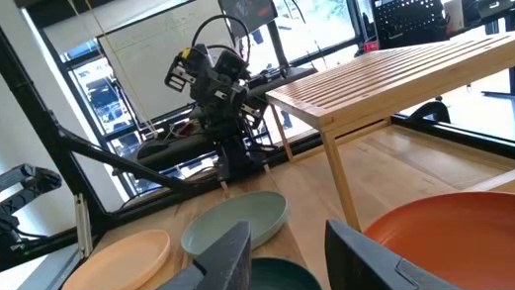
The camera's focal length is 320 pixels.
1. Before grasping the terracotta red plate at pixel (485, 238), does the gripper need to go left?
No
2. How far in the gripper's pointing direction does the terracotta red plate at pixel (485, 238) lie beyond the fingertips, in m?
Looks like 0.178 m.
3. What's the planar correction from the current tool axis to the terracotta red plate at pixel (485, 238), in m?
The gripper should go 0.215 m right and 0.110 m down.
